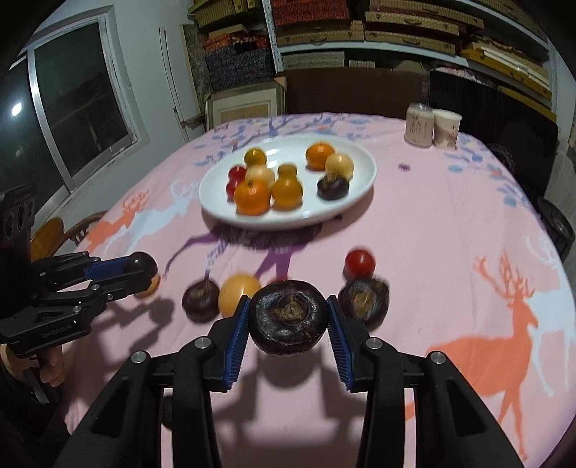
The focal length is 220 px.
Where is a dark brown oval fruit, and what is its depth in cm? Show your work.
Location: (333, 187)
Edge pixels: (317, 187), (349, 187)
Span in the image = 349 - 317 = 32 px
Actual span ≈ 4.0 cm
Distance from the camera = focal length · actual span / span in the image = 220 · 4.0 / 32 = 27.5 cm
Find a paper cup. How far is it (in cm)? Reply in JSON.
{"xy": [446, 122], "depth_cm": 32.8}
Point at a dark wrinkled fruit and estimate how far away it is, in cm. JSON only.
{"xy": [363, 299], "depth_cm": 16.4}
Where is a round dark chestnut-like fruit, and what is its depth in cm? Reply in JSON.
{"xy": [287, 312], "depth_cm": 10.6}
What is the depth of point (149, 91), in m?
0.960
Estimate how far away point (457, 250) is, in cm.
19.9
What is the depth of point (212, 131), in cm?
64.1
